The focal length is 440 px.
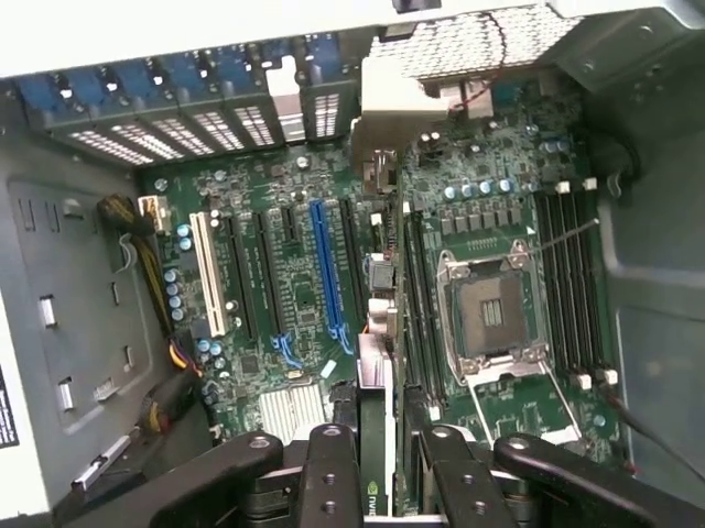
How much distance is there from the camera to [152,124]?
0.703ft

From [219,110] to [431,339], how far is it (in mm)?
207

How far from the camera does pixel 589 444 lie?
0.33 metres

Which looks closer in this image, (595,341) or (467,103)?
(467,103)

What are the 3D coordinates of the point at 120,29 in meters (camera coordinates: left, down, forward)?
(0.083, -0.086, 0.154)

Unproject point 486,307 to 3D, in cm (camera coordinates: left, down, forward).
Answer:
(-10.0, 2.8, 32.2)

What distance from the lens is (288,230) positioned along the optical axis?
0.30 metres

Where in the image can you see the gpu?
(377, 330)

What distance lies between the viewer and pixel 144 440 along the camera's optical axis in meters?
0.23

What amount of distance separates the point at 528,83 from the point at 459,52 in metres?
0.09

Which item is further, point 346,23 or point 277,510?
point 346,23

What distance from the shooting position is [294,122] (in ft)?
0.83

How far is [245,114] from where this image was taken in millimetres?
225

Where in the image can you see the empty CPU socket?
(489,307)

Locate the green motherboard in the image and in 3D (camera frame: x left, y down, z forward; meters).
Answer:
[274,319], at (0.054, 0.035, 0.305)

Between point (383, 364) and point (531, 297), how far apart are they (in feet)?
0.73

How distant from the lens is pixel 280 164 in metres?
0.31

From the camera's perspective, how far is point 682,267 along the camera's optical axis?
257 millimetres

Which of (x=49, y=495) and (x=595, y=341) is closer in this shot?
(x=49, y=495)

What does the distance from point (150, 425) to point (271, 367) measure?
0.301 feet
